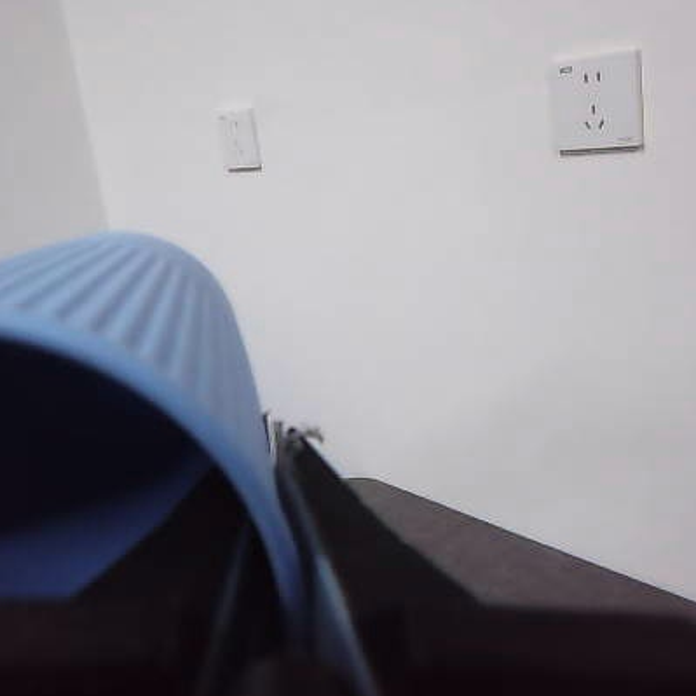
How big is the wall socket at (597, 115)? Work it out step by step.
Real size ≈ 8.9 cm
Opposite edges: (594, 55), (600, 152)
Size in the image = √((600 - 594)² + (152 - 55)²) = 97 px
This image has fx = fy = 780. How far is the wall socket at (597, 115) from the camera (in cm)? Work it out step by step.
Depth = focal length × real size / size in the image = 780 × 8.9 / 97 = 71.6 cm
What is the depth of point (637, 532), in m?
0.84
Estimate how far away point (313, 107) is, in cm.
98.6
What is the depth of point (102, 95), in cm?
130.9
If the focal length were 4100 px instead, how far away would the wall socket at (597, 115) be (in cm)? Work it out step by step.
Depth = focal length × real size / size in the image = 4100 × 8.9 / 97 = 376.2 cm
